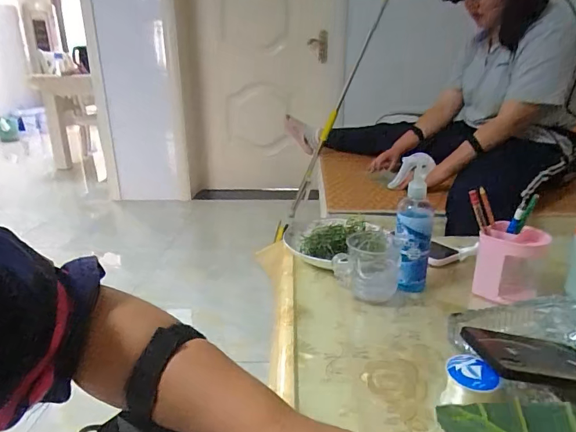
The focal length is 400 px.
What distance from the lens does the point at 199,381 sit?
27.9 cm

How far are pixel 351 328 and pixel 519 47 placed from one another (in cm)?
107.4

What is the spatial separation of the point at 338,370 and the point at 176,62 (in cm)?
256.7

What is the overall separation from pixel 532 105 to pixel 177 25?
2.124 m

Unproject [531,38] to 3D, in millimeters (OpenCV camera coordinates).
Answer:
(681, -498, 1118)

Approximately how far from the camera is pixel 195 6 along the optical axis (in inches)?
93.23

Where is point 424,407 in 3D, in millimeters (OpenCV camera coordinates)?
(141, 198, 413)

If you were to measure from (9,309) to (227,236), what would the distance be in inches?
67.25

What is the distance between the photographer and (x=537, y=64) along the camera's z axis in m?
1.143

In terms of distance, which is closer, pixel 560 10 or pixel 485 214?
pixel 485 214

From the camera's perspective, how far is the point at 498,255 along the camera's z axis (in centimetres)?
58.1

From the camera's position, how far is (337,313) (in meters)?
0.571

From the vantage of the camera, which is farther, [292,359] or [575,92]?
[575,92]

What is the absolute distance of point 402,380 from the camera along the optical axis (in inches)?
17.53

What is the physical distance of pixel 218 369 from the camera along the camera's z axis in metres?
0.290

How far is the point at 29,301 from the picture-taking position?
0.868 ft

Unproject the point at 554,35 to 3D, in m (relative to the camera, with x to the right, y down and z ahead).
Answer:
(0.721, -0.487, 1.080)

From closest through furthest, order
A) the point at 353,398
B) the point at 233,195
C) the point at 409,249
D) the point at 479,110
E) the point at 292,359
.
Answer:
the point at 353,398 → the point at 292,359 → the point at 409,249 → the point at 479,110 → the point at 233,195

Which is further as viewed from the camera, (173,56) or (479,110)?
(173,56)

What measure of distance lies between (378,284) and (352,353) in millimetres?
126

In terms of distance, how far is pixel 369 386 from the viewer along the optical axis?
0.441 m

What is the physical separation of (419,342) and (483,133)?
3.228 feet

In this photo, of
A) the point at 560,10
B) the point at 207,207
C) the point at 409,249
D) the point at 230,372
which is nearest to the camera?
the point at 230,372
